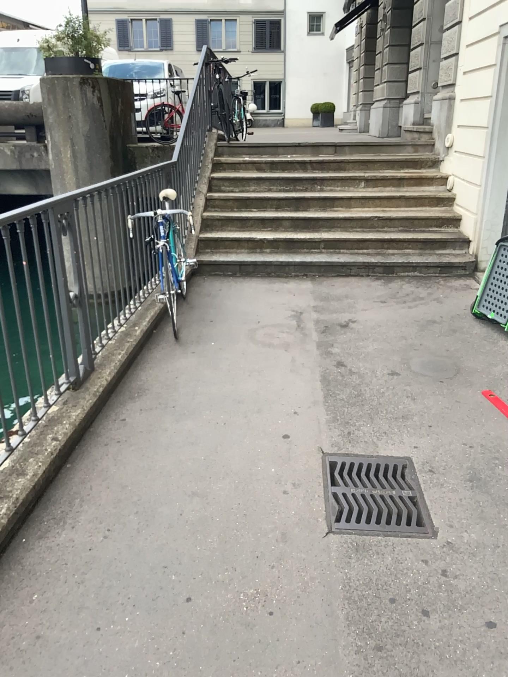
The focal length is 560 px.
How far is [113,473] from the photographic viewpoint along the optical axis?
256 cm

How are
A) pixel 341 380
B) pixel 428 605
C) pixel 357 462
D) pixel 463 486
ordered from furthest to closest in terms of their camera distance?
1. pixel 341 380
2. pixel 357 462
3. pixel 463 486
4. pixel 428 605

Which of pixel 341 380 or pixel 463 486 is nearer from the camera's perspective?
pixel 463 486

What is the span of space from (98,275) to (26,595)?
193 cm

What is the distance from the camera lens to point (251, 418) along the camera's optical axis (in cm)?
303

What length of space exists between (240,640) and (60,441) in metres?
1.30

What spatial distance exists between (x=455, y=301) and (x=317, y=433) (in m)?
2.49

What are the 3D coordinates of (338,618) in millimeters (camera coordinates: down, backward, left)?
(928, -1817, -276)

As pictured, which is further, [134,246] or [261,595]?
[134,246]

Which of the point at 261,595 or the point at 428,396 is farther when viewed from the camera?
the point at 428,396

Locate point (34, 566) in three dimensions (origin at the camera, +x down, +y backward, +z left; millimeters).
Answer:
(846, -2029, 786)

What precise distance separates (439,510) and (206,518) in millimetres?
953

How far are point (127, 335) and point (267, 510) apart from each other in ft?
5.94

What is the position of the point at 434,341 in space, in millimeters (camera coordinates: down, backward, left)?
(72, -4016, -1289)

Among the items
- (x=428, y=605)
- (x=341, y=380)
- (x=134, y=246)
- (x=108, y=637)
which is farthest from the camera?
(x=134, y=246)

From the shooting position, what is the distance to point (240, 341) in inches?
160

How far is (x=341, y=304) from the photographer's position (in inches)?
191

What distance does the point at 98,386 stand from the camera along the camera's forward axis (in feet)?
10.1

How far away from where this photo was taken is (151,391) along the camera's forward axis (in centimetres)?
333

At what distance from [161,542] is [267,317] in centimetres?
261

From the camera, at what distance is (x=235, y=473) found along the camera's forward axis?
8.42ft

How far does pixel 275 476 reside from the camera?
8.34 ft

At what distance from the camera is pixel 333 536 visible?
2180 millimetres
